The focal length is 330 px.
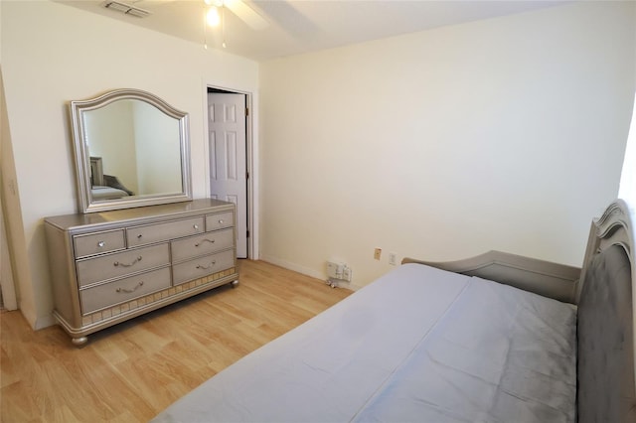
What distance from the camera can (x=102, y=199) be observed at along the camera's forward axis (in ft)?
8.52

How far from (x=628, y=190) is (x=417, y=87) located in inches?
60.5

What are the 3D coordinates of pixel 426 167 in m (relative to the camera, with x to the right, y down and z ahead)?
(0.90, -0.37, 2.72)

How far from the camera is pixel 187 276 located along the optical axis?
2809mm

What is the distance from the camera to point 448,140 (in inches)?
102

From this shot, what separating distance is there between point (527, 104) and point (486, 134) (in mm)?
306

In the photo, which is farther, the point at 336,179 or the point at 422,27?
the point at 336,179

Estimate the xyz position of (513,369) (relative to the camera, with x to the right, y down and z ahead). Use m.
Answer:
(0.68, 0.56, 1.15)

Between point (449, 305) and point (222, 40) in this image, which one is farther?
point (222, 40)

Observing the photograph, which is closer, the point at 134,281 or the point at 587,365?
the point at 587,365

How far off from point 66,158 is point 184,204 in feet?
3.06

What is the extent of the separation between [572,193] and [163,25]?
3.27 metres

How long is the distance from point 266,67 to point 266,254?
2180 mm

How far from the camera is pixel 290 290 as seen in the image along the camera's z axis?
3271mm

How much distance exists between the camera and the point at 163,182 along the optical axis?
3.00 m

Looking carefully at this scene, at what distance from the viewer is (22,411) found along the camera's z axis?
171 centimetres

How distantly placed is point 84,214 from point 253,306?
59.5 inches

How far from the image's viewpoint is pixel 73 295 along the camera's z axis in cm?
217

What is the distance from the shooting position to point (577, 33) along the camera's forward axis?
205 cm

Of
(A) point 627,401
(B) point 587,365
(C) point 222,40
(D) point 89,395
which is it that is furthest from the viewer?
(C) point 222,40

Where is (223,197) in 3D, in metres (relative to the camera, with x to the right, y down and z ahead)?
(-1.16, -0.18, 4.01)

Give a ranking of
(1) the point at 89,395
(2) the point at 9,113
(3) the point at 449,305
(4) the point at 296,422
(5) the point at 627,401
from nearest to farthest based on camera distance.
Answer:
(5) the point at 627,401
(4) the point at 296,422
(3) the point at 449,305
(1) the point at 89,395
(2) the point at 9,113

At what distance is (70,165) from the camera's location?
8.07ft
